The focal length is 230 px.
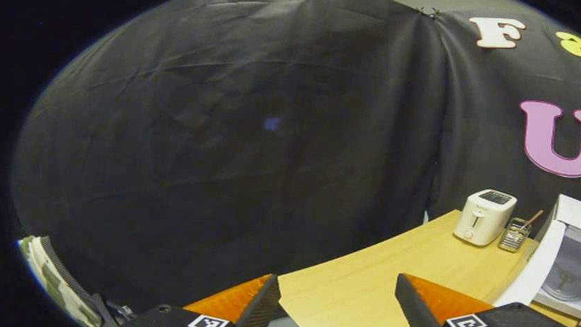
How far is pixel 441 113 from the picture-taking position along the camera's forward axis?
26.03 inches

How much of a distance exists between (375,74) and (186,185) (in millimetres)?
642

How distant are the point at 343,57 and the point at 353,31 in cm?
11.9

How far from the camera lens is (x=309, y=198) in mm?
620

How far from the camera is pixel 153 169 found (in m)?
0.50

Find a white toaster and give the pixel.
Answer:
(484, 217)

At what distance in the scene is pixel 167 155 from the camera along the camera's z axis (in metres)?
0.51

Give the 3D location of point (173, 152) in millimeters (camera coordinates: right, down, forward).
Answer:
(-300, -41, 512)

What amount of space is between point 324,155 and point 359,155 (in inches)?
4.39

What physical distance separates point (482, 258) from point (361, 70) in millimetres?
691

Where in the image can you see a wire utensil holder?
(512, 237)

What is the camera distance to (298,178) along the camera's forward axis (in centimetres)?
60.4

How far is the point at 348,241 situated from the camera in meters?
0.68

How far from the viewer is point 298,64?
56.0 cm

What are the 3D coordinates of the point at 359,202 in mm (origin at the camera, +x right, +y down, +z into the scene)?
(210, 133, 652)

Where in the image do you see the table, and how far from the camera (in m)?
[382, 269], 0.395 m

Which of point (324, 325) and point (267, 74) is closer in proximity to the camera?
point (324, 325)

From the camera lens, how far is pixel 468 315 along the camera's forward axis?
4.6cm

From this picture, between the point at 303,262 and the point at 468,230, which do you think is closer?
the point at 468,230

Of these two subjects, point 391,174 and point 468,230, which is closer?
point 468,230
